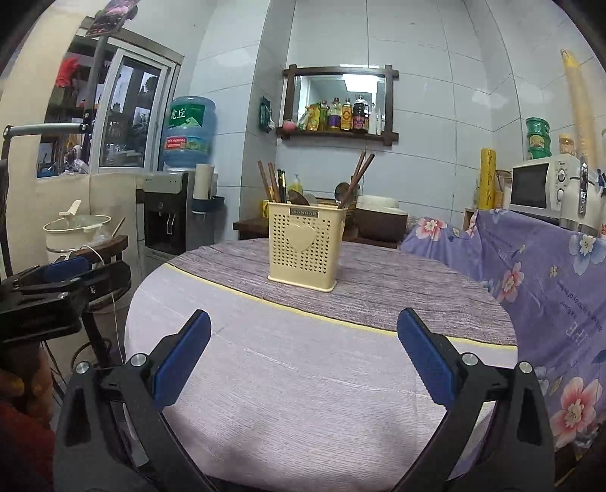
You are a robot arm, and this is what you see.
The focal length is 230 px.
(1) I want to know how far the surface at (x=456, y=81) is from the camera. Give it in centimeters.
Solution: 101.6 cm
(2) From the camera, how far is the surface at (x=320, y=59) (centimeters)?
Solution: 125.0 cm
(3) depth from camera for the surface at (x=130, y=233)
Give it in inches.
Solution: 39.1 in
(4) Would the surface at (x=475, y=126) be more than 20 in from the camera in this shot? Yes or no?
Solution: yes
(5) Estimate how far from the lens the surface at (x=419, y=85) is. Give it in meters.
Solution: 1.114 m
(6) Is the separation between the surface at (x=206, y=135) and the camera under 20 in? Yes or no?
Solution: no
